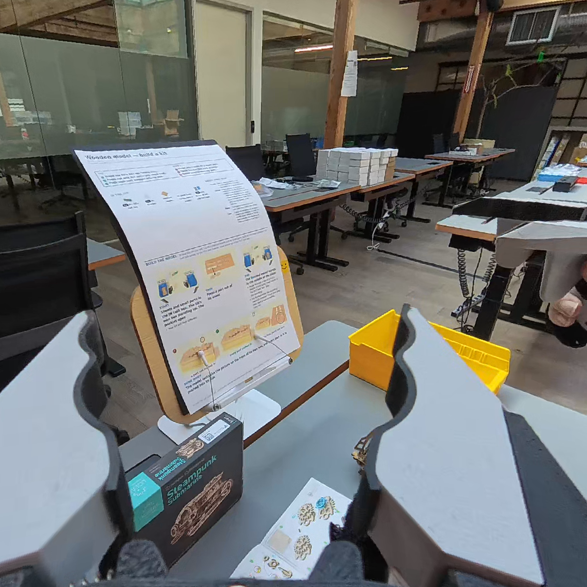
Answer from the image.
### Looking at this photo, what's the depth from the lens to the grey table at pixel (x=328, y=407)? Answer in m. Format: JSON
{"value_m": 0.838}

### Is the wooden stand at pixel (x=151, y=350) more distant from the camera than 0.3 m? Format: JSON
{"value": true}

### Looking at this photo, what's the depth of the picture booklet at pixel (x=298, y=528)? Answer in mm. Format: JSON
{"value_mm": 565}

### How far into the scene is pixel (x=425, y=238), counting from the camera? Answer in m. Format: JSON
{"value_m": 4.950}

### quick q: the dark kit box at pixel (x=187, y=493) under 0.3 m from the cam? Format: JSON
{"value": false}

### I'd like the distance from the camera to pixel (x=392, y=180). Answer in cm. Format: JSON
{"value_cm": 401.1}

